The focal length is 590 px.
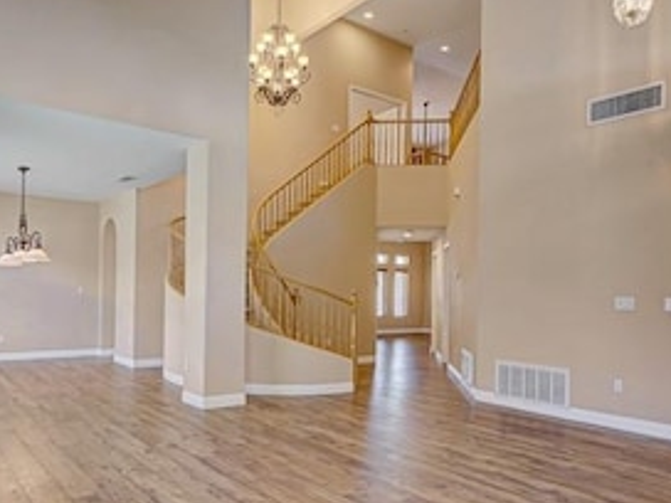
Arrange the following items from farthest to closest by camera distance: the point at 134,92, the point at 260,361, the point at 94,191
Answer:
the point at 94,191 > the point at 260,361 > the point at 134,92

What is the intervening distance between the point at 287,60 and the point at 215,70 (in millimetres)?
1406

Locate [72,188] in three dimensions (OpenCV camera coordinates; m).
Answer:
(-4.24, -0.96, 9.16)

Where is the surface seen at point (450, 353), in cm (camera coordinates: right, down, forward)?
(178, 170, 952)

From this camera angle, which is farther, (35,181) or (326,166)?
(326,166)

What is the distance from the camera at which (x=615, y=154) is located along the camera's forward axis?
604 cm

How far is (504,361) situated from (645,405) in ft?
4.91

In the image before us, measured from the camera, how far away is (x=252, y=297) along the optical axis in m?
8.02

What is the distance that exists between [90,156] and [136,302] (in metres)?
3.09

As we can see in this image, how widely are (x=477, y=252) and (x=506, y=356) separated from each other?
1345 millimetres

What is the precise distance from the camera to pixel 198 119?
6.33 meters

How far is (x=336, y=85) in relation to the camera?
1173cm

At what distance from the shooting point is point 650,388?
18.4ft

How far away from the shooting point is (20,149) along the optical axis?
21.5 ft

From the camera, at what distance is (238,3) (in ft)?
22.3

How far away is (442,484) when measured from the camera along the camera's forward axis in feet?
13.1

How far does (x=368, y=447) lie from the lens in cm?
490

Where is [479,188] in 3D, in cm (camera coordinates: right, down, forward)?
(166, -70, 726)

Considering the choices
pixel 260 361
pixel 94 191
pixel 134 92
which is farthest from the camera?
pixel 94 191

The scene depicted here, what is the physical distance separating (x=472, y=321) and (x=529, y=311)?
114cm

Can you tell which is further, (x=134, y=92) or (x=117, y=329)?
(x=117, y=329)

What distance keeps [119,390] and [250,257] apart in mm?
2619
